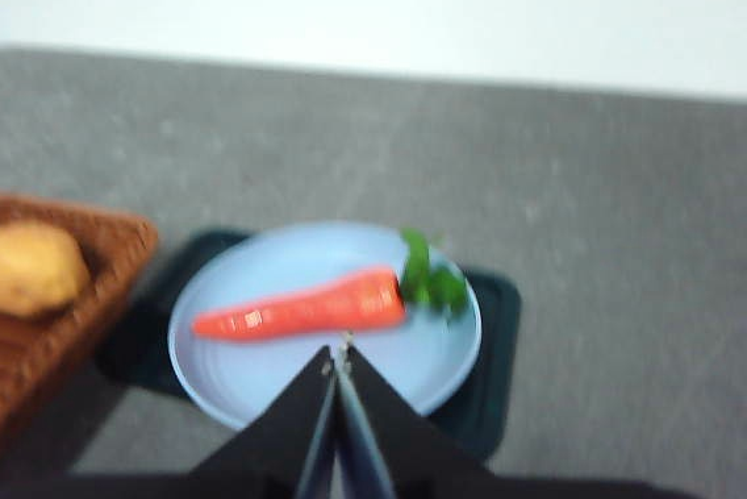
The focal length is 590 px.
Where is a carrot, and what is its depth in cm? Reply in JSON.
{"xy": [362, 300], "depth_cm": 38.1}
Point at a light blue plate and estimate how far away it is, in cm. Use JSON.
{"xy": [426, 354], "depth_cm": 38.1}
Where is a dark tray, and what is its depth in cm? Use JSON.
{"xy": [132, 357], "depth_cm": 39.9}
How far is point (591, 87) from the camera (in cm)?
69.2
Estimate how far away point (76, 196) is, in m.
0.56
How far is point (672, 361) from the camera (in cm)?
37.6
